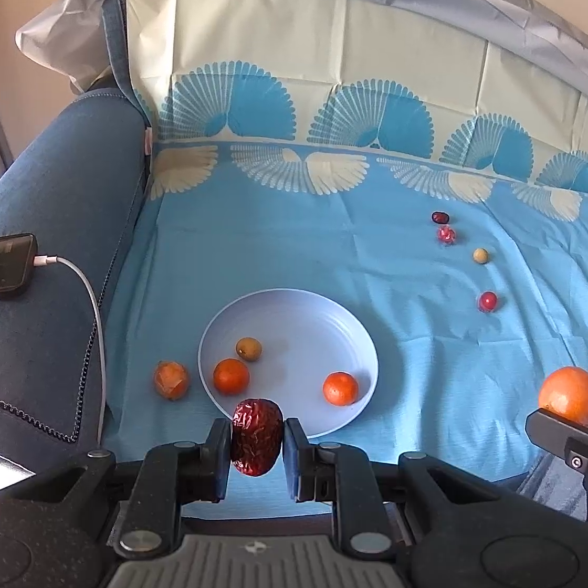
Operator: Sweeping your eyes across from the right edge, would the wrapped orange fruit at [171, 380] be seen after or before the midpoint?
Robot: after
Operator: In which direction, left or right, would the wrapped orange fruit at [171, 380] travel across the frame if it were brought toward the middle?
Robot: right
